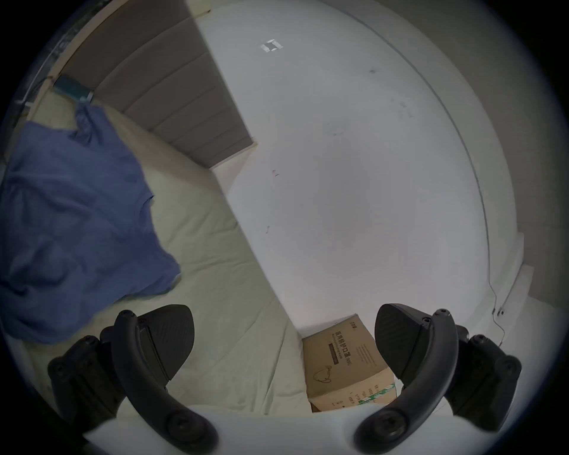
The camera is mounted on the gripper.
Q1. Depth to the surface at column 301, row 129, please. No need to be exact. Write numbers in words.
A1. One hundred eleven centimetres

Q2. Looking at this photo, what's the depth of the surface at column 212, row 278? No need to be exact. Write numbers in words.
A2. Fifty-one centimetres

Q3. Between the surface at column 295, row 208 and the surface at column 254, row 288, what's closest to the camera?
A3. The surface at column 254, row 288

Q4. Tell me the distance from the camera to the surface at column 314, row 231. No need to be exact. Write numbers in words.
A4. One hundred fourteen centimetres

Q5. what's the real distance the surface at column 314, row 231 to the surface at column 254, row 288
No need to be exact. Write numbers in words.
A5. Fifty-six centimetres

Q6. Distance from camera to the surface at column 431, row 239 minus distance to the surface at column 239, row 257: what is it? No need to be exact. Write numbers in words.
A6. Twenty-nine centimetres

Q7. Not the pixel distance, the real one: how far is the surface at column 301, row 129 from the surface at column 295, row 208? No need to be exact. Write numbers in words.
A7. Sixty-one centimetres

